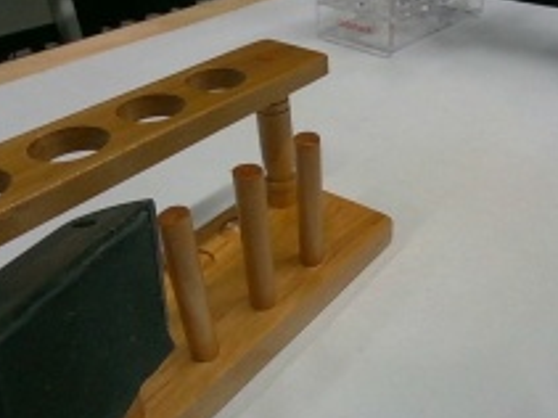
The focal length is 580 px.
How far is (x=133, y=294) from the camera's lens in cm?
8.6

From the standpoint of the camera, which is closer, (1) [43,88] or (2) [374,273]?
(2) [374,273]

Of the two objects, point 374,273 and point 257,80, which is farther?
point 374,273

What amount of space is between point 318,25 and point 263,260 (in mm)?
380

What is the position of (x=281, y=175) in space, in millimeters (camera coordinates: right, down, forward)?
(2, -15, 263)

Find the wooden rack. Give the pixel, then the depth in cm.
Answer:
(93, 144), 19.6 cm

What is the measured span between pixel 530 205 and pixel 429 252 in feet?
0.221

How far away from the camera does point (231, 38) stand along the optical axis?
20.43 inches

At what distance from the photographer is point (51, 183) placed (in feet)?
0.549

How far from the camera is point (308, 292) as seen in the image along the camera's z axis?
225 millimetres

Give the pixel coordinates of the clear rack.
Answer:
[400,9]

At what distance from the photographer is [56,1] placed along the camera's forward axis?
5.852 ft

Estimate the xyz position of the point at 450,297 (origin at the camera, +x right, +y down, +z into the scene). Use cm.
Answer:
(7.2, 3.7, 23.2)

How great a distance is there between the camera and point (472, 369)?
0.663ft

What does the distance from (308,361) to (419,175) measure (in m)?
0.139

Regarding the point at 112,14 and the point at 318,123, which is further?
the point at 112,14

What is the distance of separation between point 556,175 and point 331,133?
13.9 centimetres

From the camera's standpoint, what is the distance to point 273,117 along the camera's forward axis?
0.801 ft

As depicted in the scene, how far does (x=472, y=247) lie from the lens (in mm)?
257
